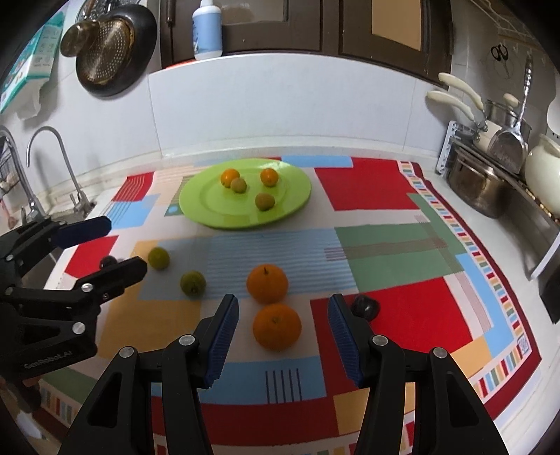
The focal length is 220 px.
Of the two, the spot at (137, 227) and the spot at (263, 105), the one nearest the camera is the spot at (137, 227).
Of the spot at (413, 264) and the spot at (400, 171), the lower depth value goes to the spot at (413, 264).
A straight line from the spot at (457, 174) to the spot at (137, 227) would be 68.4 cm long.
